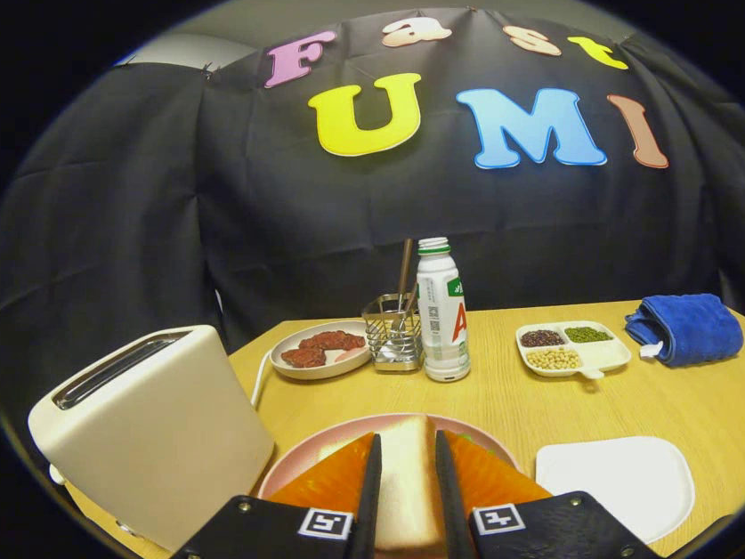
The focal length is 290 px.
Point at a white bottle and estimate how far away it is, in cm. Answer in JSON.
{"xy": [442, 310], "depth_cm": 36.2}
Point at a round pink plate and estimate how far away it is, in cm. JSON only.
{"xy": [302, 461], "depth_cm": 22.9}
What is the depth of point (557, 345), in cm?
41.4
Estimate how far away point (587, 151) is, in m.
0.520
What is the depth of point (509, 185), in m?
0.614
